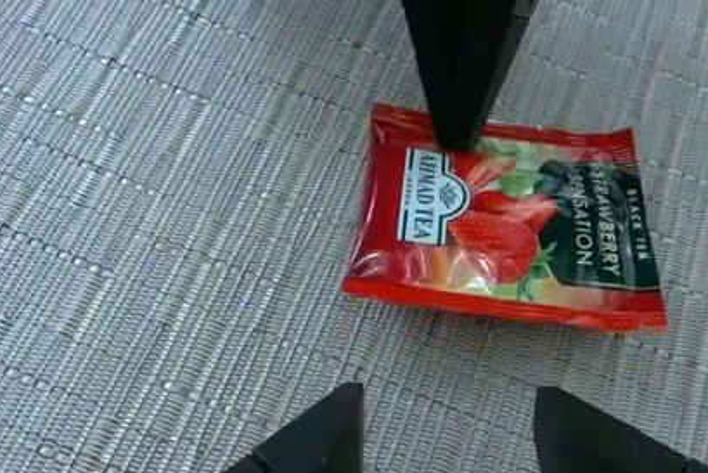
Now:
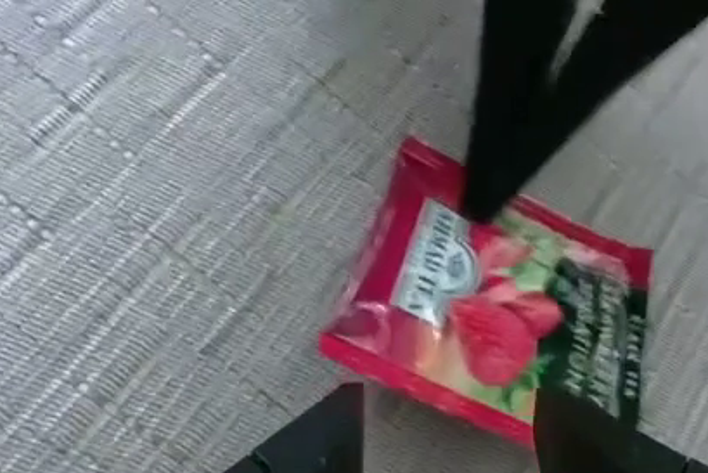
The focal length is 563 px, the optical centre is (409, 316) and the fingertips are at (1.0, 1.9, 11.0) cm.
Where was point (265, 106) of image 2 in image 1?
[251, 120]
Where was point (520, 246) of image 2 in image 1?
[502, 163]
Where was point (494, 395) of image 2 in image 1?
[513, 290]
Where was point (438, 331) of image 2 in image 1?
[446, 250]
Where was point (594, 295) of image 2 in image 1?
[585, 183]
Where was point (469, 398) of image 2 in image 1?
[492, 298]
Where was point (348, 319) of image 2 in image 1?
[365, 263]
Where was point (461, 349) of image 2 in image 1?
[470, 259]
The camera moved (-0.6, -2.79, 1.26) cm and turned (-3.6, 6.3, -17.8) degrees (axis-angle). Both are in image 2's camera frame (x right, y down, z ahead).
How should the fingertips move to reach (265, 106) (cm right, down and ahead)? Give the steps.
Match in image 1: (251, 120)
Lens distortion: small
With the camera's turn undone = (251, 120) rotated by (3.6, -6.3, 17.8) degrees = (256, 21)
Shift in y = 21 − 106 = -85 px
Pixels from centre = 21 − 316 = -295 px
Depth = (focal length × move down − pixels from centre × move ahead) / shift = (563 × (-2.79) − (-295) × 1.26) / (-85) = (-1570.77 − (-371.7)) / (-85) = -1199.07 / (-85) = 14.1 cm
Right of the camera = (x − centre x) × depth / focal length = (265 − 409) × 14.1 / 563 = -3.6 cm
Down from the camera = (y − centre y) × depth / focal length = (106 − 316) × 14.1 / 563 = -5.3 cm
From the fingertips = (right, down, depth) − fingertips = (-3.6, -5.3, 14.1) − (1.0, 1.9, 11.0) = (-4.6, -7.2, 3.1) cm
Would the fingertips close on that exact spot? no
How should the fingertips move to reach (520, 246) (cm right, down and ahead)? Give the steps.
Match in image 1: (502, 163)
Lens distortion: small
With the camera's turn undone = (502, 163) rotated by (3.6, -6.3, 17.8) degrees = (489, 154)
Shift in y = 154 − 246 = -92 px
Pixels from centre = 154 − 316 = -162 px
Depth = (focal length × move down − pixels from centre × move ahead) / shift = (563 × (-2.79) − (-162) × 1.26) / (-92) = (-1570.77 − (-204.12)) / (-92) = -1366.65 / (-92) = 14.9 cm
Right of the camera = (x − centre x) × depth / focal length = (520 − 409) × 14.9 / 563 = 2.9 cm
Down from the camera = (y − centre y) × depth / focal length = (246 − 316) × 14.9 / 563 = -1.9 cm
From the fingertips = (right, down, depth) − fingertips = (2.9, -1.9, 14.9) − (1.0, 1.9, 11.0) = (1.9, -3.8, 3.9) cm
Would the fingertips close on that exact spot? no
